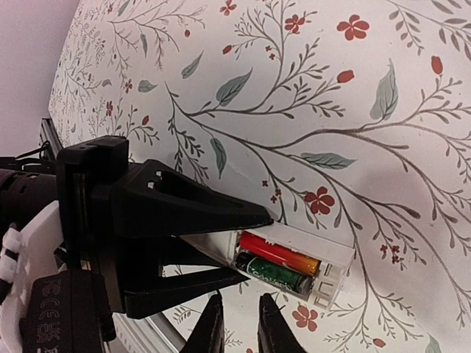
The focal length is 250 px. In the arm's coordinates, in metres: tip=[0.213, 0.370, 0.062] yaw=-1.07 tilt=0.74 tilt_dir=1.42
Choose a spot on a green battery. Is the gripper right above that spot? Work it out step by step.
Green battery: at (267, 271)
Spot straight below the gripper: (273, 278)
Offset right in the image: about -0.004 m
Offset up in the image: about 0.003 m
Image right, in the arm's axes = (cos(yaw), sin(yaw)) = (cos(-1.07), sin(-1.07)) = (0.480, -0.877)
Image up, in the arm's axes = (-sin(yaw), cos(yaw)) = (0.877, 0.480)
Move = offset right * image right + offset up * image up = -0.004 * (0.480, -0.877) + 0.003 * (0.877, 0.480) = (0.001, 0.005) m
Target = tip + move = (0.213, 0.370) + (0.001, 0.005) = (0.214, 0.375) m
Distance to move = sqrt(0.001^2 + 0.005^2) = 0.005 m
Lined up (within 0.02 m)? 0.005 < 0.02, so yes
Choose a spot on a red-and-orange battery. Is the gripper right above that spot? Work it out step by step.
Red-and-orange battery: at (277, 254)
Spot straight below the gripper: (273, 278)
Offset right in the image: about 0.000 m
Offset up in the image: about 0.013 m
Image right, in the arm's axes = (cos(yaw), sin(yaw)) = (cos(-1.07), sin(-1.07)) = (0.480, -0.877)
Image up, in the arm's axes = (-sin(yaw), cos(yaw)) = (0.877, 0.480)
Move = offset right * image right + offset up * image up = 0.000 * (0.480, -0.877) + 0.013 * (0.877, 0.480) = (0.011, 0.006) m
Target = tip + move = (0.213, 0.370) + (0.011, 0.006) = (0.224, 0.376) m
Distance to move = sqrt(0.011^2 + 0.006^2) = 0.013 m
Lined up (within 0.02 m)? 0.013 < 0.02, so yes
